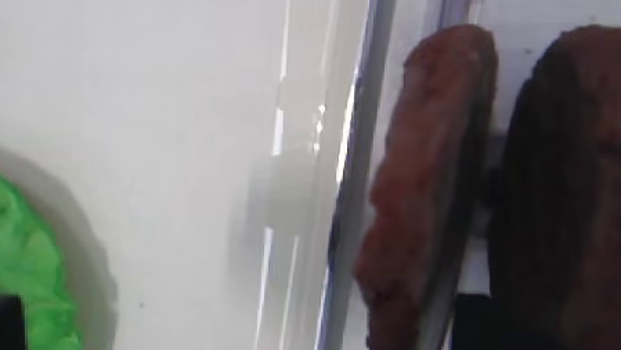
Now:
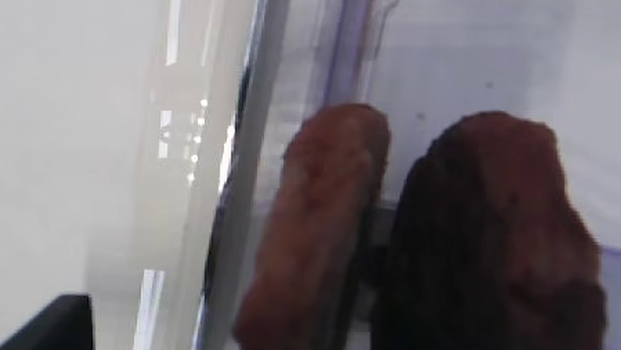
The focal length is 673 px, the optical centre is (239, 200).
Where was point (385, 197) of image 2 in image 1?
[496, 125]
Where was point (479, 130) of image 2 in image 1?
[575, 39]
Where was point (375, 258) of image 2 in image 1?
[488, 179]
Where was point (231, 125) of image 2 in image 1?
[354, 68]
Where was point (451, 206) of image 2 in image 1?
[553, 106]
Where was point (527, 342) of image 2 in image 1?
[614, 186]
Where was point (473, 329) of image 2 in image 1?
[572, 194]
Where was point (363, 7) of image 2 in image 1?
out of view
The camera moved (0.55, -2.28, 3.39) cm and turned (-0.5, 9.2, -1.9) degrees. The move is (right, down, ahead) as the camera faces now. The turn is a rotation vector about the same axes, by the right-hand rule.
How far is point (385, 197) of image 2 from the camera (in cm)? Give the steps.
Same point in image 1: (496, 125)
Lens distortion: small
With the camera's turn undone = (496, 125) rotated by (0.5, -9.2, 1.9) degrees = (381, 129)
Shift in y = 129 - 197 = -68 px
Pixels from centre = 129 - 200 = -71 px
Depth = (focal length * move down - pixels from centre * move ahead) / shift = (673 * (-2.28) - (-71) * 3.39) / (-68) = (-1534.44 - (-240.69)) / (-68) = -1293.75 / (-68) = 19.0 cm
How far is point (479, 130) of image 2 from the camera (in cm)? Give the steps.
Same point in image 1: (575, 39)
Lens distortion: small
With the camera's turn undone = (575, 39) rotated by (0.5, -9.2, 1.9) degrees = (454, 52)
Shift in y = 52 - 130 = -78 px
Pixels from centre = 52 - 200 = -148 px
Depth = (focal length * move down - pixels from centre * move ahead) / shift = (673 * (-2.28) - (-148) * 3.39) / (-78) = (-1534.44 - (-501.72)) / (-78) = -1032.72 / (-78) = 13.2 cm
